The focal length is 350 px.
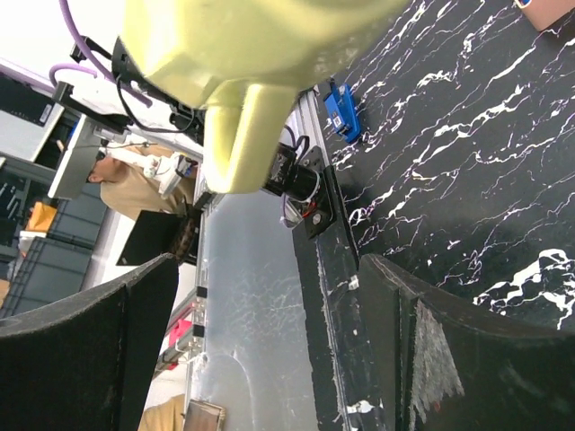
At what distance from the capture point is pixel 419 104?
1.688ft

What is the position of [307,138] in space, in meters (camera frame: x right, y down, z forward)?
(0.040, -0.166, 0.733)

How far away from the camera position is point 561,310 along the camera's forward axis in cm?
29.1

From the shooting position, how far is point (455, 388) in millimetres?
72

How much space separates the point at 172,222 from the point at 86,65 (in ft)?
4.135

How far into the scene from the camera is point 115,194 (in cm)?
167.0

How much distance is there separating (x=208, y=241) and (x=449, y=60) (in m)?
0.788

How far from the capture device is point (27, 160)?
259.4cm

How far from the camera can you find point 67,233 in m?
2.262

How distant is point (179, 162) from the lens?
150.8 cm

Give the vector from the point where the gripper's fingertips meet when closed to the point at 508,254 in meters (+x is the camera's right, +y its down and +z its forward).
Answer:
(0.223, 0.018, 0.191)

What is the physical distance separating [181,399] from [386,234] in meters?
0.700

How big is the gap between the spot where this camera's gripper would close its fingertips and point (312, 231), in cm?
47.3

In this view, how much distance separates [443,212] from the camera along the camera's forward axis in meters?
0.419

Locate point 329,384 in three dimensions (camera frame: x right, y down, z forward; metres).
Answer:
(0.055, 0.223, 0.473)

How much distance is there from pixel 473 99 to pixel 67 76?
0.509m

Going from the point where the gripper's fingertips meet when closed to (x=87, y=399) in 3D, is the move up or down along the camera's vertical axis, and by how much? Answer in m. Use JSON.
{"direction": "down", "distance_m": 0.024}

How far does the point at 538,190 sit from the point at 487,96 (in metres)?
0.147

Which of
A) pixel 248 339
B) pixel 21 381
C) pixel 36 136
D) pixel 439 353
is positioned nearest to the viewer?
pixel 21 381

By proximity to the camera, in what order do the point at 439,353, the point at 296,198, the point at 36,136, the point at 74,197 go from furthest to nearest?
the point at 36,136 → the point at 74,197 → the point at 296,198 → the point at 439,353

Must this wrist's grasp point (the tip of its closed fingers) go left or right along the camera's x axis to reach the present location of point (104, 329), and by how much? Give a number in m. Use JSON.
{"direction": "left", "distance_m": 0.037}

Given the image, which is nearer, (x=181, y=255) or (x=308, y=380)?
(x=308, y=380)

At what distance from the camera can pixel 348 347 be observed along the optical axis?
1.542 feet

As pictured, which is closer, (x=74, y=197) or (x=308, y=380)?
(x=308, y=380)

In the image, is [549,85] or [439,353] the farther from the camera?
[549,85]

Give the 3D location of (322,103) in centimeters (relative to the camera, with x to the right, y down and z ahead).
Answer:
(7.4, -25.0, 76.6)

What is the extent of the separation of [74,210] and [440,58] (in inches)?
97.21
